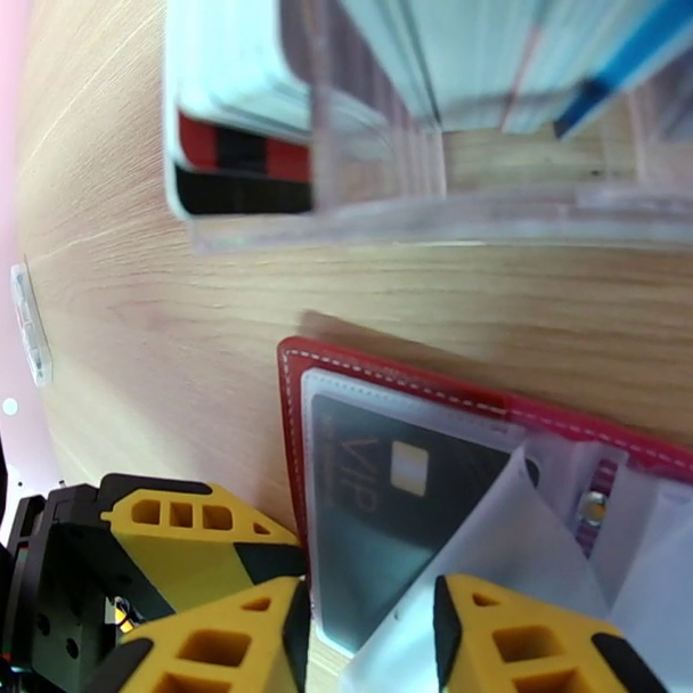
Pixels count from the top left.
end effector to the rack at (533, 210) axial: 0.8in.
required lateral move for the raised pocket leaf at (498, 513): Right.
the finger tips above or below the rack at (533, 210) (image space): Below.
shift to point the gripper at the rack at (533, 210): Right: 1.0in, then up: 2.9in.
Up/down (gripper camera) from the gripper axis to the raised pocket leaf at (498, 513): Up.
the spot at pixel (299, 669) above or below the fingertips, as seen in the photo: Below.
